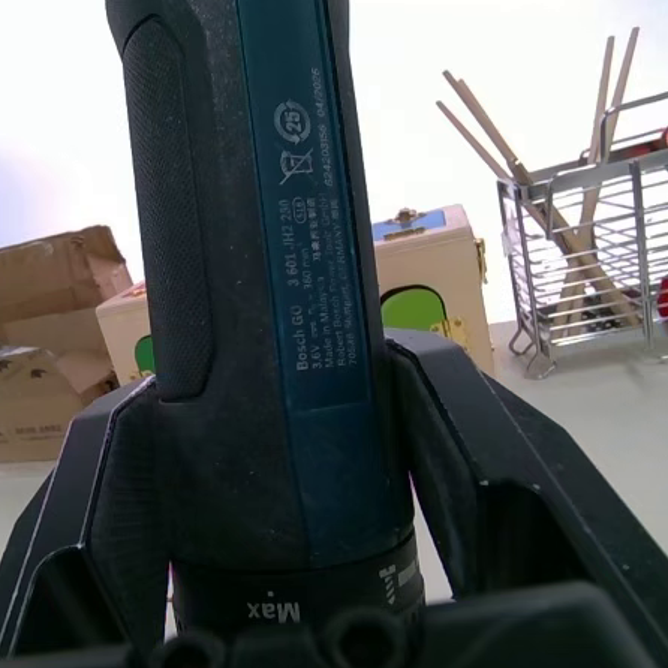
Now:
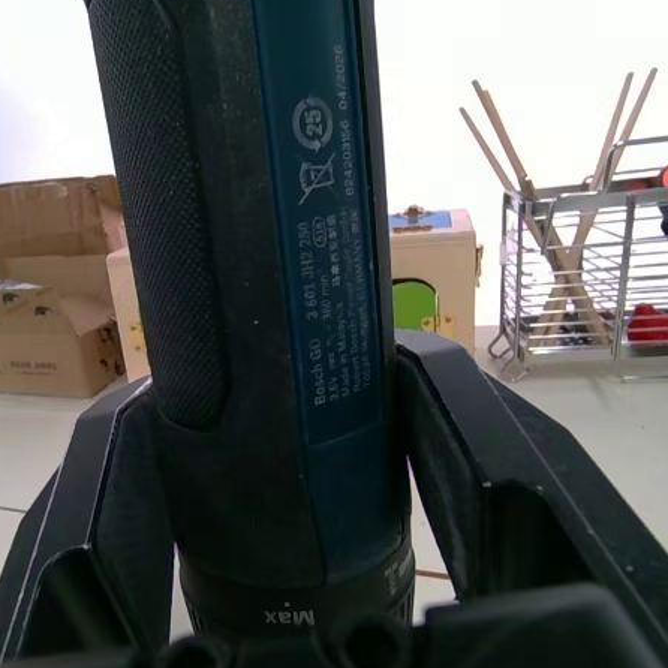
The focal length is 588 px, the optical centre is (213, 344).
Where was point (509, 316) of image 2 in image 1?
[526, 309]
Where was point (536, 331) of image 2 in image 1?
[557, 321]
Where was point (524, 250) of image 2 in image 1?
[529, 238]
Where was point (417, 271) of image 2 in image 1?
[417, 277]
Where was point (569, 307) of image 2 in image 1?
[589, 291]
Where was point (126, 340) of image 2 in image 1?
hidden
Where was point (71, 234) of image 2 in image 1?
[64, 290]
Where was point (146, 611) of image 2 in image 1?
on the gripper
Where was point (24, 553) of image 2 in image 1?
on the gripper
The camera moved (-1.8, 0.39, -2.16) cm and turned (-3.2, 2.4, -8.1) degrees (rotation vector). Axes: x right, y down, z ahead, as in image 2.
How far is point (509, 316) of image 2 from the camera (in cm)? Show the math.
Same point in image 1: (526, 309)
Lens distortion: small
With the camera's turn undone = (526, 309) rotated by (3.2, -2.4, 8.1) degrees = (500, 319)
Parallax in x = 500 - 509 = -9 px, too small to triangulate
Depth ≈ 48.0 cm
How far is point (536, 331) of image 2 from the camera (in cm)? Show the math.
Same point in image 1: (557, 321)
Lens distortion: small
With the camera's turn undone = (557, 321) rotated by (3.2, -2.4, 8.1) degrees = (527, 335)
Parallax in x = 527 - 536 = -9 px, too small to triangulate
Depth ≈ 45.5 cm
